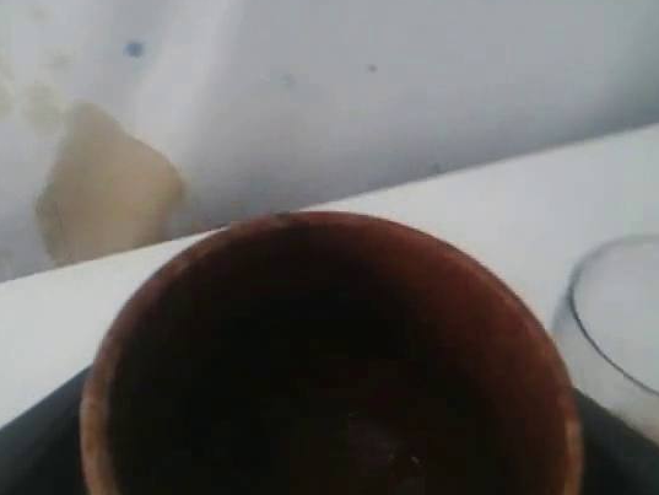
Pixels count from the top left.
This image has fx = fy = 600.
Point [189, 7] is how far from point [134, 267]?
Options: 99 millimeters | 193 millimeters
193 millimeters
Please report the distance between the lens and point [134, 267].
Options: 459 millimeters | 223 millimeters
459 millimeters
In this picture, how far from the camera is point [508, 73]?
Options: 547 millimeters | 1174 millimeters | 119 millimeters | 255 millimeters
547 millimeters
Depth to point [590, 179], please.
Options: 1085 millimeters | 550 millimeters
550 millimeters
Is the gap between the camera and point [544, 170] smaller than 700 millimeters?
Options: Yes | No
Yes
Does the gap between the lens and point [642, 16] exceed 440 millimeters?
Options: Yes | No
Yes
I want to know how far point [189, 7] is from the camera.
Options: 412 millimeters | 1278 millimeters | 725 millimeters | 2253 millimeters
412 millimeters
